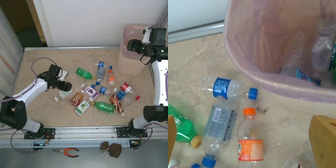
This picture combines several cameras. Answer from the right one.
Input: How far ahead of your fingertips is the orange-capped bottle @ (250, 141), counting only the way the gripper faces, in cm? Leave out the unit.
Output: 19.0
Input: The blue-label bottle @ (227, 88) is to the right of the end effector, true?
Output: no
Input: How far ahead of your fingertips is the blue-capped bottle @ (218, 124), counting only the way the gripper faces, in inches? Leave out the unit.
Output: 9.4
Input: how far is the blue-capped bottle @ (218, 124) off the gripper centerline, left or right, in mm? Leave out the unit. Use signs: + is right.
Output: -60
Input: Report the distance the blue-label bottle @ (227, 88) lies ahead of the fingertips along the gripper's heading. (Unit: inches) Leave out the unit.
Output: 11.8
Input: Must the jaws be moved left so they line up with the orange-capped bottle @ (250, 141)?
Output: no
